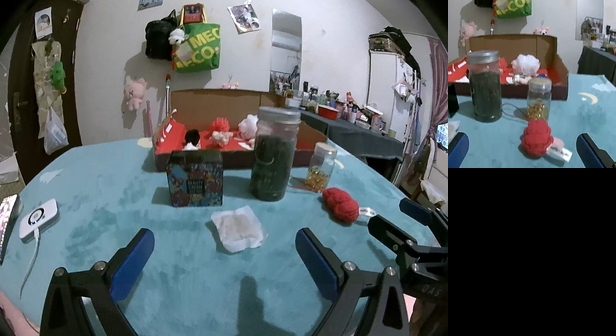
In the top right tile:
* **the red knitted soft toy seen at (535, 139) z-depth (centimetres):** 18.1
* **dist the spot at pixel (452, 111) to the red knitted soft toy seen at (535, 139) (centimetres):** 18.7
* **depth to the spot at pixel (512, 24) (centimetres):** 131.3
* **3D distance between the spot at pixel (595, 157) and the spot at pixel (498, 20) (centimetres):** 144.5
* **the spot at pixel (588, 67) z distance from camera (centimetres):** 119.1
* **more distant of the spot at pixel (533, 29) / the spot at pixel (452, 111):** spot at pixel (533, 29)
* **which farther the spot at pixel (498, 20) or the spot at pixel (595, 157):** spot at pixel (498, 20)
